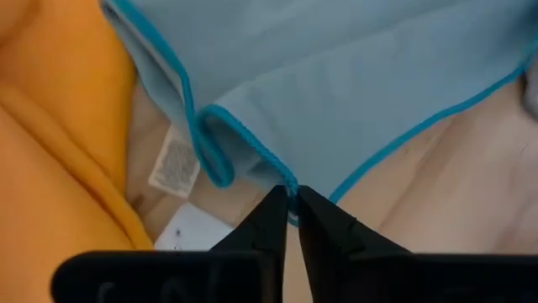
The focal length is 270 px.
If a grasp were aimed at the exact centre of this view, on which side of the gripper would the white tag at (176,169) be, right or left?
Left
Splitting the photo down the middle, which half would be wrong to throw away if the part of the cloth at (68,215) is needed, left or right?
Left
